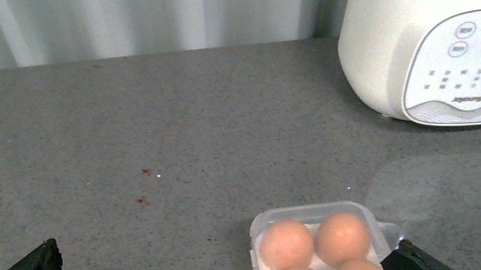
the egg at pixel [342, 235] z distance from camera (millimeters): 311
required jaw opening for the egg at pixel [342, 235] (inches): 1.7
